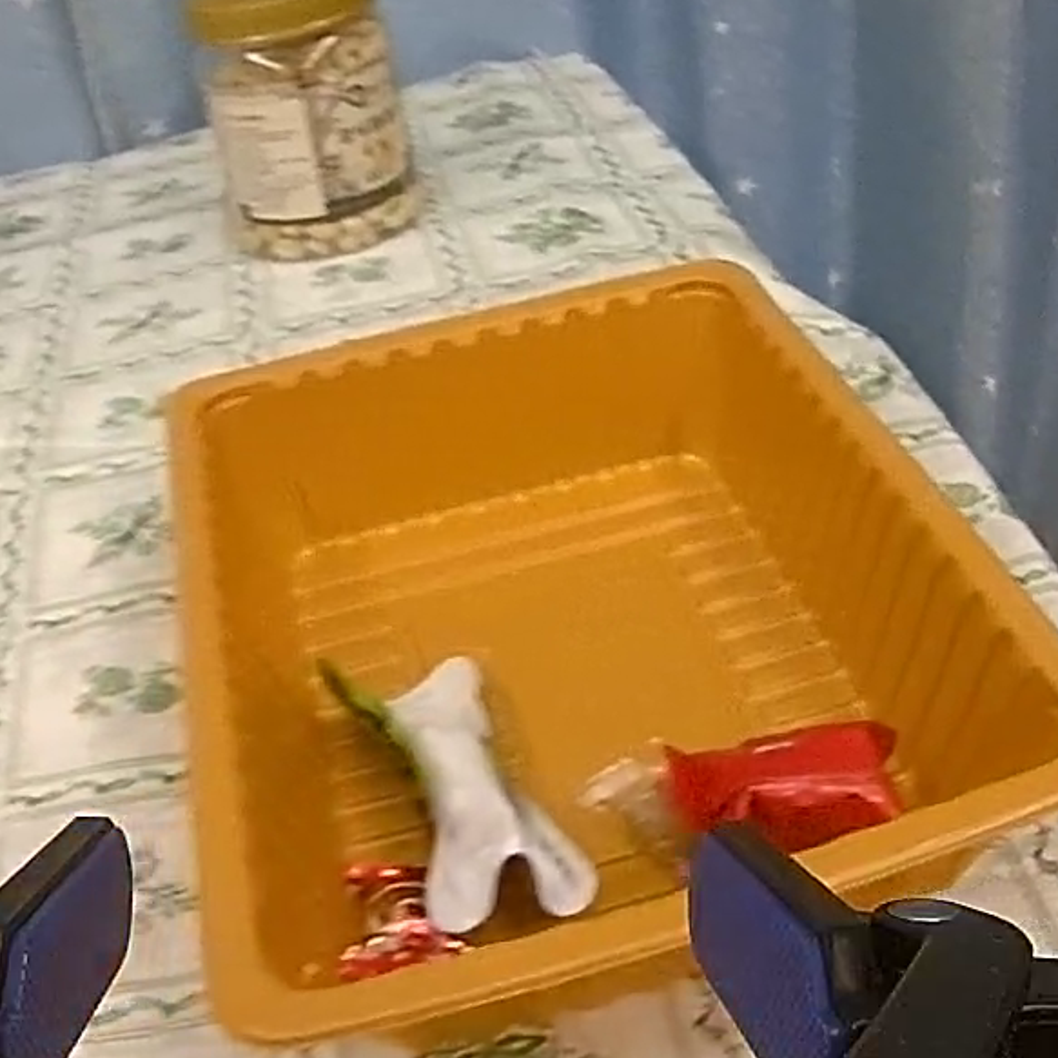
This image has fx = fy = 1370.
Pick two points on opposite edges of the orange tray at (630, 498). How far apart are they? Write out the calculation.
Physical size ≈ 21.3 cm
Opposite edges: (191, 738), (987, 549)
Size in the image = √((987 − 191)² + (738 − 549)²) = 818 px
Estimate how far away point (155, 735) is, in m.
0.430
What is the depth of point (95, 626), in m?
0.478
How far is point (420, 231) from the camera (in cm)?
68.2
